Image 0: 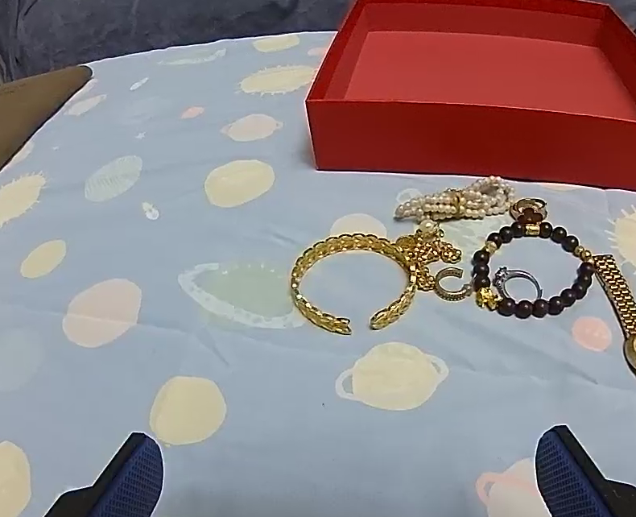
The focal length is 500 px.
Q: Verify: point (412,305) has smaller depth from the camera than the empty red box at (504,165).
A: yep
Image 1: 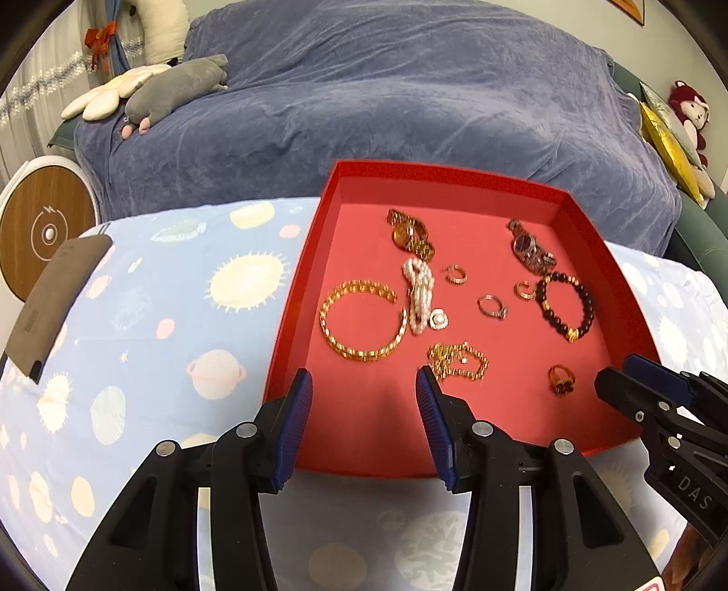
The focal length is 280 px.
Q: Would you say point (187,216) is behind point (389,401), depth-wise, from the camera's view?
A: yep
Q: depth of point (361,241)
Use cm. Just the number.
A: 23.5
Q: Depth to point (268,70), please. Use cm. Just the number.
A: 77.0
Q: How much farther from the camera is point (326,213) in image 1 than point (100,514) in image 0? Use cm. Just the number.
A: 13.2
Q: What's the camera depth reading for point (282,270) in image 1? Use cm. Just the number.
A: 21.8
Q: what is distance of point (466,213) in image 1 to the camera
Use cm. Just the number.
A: 26.4
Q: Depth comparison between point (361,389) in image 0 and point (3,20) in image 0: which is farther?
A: point (3,20) in image 0
